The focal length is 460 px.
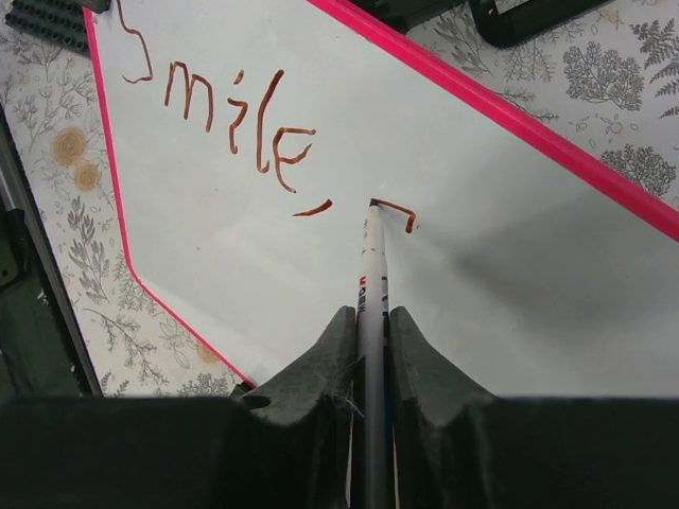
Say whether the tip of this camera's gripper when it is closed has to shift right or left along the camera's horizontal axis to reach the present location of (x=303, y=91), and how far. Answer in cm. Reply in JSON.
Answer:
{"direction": "left", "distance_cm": 2.5}

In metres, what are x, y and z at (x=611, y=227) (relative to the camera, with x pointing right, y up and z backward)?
(0.082, 0.008, -0.132)

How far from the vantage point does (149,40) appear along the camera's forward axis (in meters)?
0.221

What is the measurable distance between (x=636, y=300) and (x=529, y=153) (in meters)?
0.059

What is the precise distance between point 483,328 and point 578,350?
38 mm

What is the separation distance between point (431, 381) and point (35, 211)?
516 millimetres

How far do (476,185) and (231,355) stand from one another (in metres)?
0.270

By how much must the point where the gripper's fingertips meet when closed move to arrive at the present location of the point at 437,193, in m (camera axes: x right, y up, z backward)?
(0.025, 0.042, -0.017)

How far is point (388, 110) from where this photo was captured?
0.160m

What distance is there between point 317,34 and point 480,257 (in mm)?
99

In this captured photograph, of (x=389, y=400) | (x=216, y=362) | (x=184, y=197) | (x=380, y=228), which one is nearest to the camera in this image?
(x=389, y=400)

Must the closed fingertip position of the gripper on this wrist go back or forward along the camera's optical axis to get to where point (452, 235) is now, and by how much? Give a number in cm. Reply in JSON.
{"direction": "forward", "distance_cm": 2.3}

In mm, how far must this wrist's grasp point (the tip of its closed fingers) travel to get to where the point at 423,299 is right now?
59

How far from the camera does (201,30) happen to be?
0.197 metres

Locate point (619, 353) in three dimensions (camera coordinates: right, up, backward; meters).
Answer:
(0.099, -0.035, -0.153)

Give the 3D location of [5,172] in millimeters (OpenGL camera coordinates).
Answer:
(-339, 84, -493)

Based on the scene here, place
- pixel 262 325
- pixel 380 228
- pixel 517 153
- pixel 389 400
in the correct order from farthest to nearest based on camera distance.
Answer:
pixel 262 325, pixel 380 228, pixel 517 153, pixel 389 400

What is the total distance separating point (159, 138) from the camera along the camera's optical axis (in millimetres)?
261

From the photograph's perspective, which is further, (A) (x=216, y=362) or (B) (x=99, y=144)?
(B) (x=99, y=144)

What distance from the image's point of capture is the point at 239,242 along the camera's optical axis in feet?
0.879

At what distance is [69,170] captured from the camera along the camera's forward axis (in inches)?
18.75

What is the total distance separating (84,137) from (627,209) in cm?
49.8

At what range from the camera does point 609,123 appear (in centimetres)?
35.6

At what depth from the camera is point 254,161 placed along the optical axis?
0.722ft

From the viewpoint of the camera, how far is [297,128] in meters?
0.191

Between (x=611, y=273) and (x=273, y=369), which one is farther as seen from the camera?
(x=273, y=369)

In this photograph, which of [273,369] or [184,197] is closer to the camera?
[184,197]
